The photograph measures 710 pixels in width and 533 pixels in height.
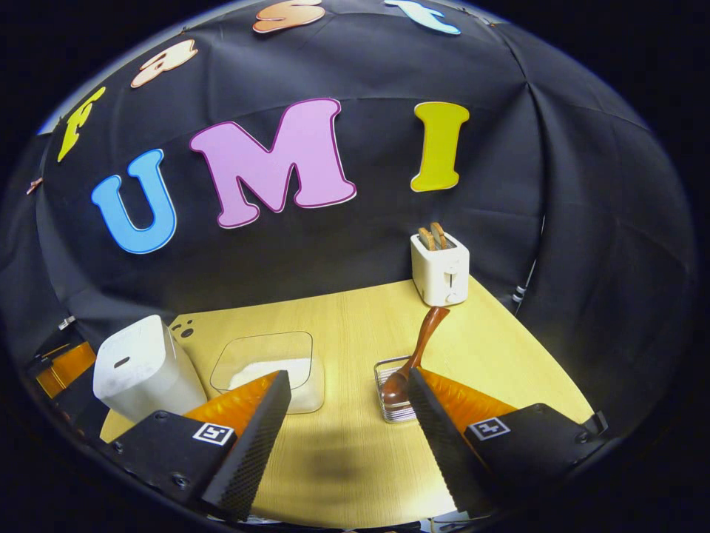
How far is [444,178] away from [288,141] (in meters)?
0.418

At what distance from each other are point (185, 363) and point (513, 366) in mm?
662

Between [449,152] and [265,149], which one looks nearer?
[265,149]

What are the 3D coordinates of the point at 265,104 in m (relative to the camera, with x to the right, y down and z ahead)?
(-0.183, -0.400, 0.373)

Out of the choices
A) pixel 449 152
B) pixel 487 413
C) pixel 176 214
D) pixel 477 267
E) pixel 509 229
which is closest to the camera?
pixel 487 413

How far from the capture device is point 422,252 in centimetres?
59.8

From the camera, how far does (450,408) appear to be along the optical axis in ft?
0.292

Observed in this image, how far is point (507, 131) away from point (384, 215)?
0.506 metres

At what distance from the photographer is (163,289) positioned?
600 millimetres

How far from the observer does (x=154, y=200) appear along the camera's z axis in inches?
16.34

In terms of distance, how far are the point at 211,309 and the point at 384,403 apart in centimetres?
68.8

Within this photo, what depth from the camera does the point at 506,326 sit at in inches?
18.60

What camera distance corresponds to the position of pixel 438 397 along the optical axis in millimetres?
102

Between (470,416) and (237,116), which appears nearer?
(470,416)

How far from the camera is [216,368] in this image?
34.3cm

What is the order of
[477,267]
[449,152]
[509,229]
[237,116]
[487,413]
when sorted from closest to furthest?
[487,413], [237,116], [449,152], [509,229], [477,267]

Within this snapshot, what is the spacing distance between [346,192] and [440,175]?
268 millimetres

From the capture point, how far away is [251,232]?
0.560m

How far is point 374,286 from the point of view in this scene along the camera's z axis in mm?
760

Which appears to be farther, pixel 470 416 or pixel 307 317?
pixel 307 317

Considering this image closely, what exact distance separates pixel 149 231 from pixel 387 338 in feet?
2.308

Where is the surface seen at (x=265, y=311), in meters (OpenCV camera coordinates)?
(-0.284, 0.162, 0.710)

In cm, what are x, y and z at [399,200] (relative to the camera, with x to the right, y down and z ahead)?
(12.0, -19.7, 60.3)
